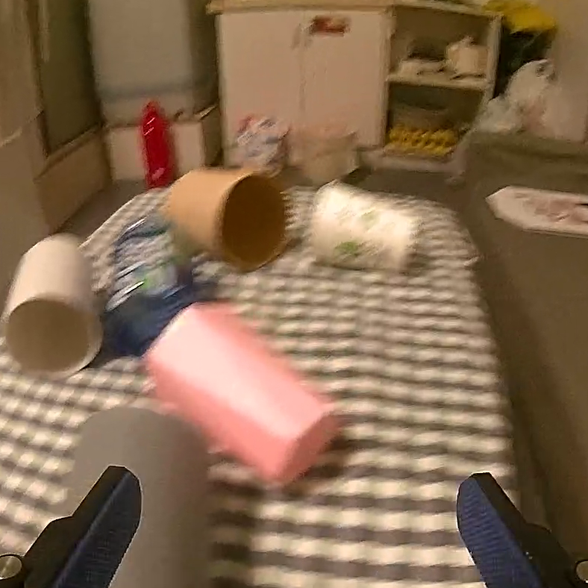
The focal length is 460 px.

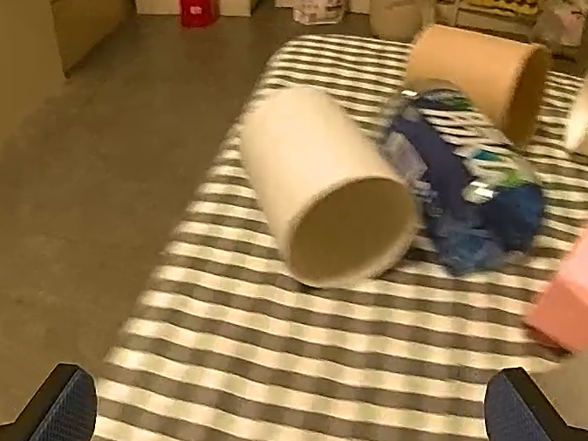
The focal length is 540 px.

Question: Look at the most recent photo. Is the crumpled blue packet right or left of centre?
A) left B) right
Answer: B

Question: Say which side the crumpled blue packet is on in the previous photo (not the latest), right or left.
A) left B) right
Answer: A

